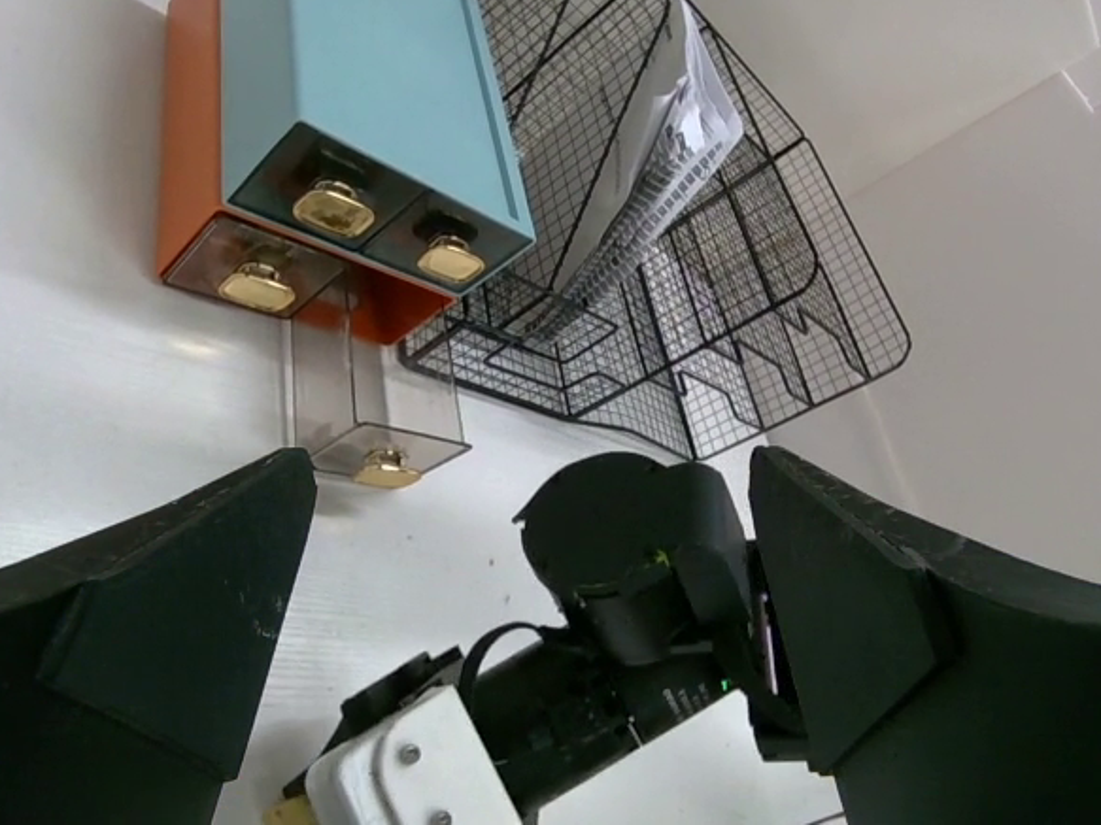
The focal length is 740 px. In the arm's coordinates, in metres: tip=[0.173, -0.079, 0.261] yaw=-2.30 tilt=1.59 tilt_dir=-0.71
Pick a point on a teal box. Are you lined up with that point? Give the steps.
Teal box: pixel (367, 140)
Spot straight below the gripper: (54, 727)
Offset right in the image ≈ -0.005 m, after correcting for the viewing angle (in raw pixels, the point is right of the landing spot)
Offset up in the image ≈ 0.241 m
Image right, in the arm's axes = (cos(yaw), sin(yaw)) = (cos(-2.30), sin(-2.30)) = (-0.666, -0.746)
Image up, in the arm's axes = (-sin(yaw), cos(yaw)) = (0.746, -0.666)
Move = offset right × image right + offset up × image up = -0.005 × (-0.666, -0.746) + 0.241 × (0.746, -0.666) = (0.183, -0.157) m
Target = tip + move = (0.173, -0.079) + (0.183, -0.157) = (0.356, -0.236) m
Distance to move = √(0.183² + (-0.157)²) = 0.241 m
Lined up (within 0.02 m)? 0.241 ≥ 0.02, so no
